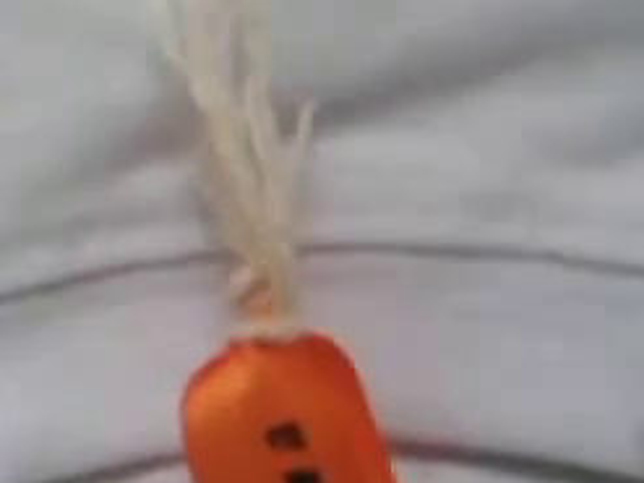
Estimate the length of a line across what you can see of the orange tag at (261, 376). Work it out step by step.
True size ≈ 1.4 cm
Endpoints: (182, 397), (349, 354)
Size in the image = √((349 - 182)² + (397 - 354)²) = 172 px
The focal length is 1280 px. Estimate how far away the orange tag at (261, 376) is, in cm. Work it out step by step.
Depth = focal length · true size / size in the image = 1280 · 1.4 / 172 = 10.4 cm
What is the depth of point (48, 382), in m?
0.113
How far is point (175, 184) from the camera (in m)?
0.109
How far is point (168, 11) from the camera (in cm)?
10.6
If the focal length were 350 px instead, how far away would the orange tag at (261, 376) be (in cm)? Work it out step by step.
Depth = focal length · true size / size in the image = 350 · 1.4 / 172 = 2.8 cm
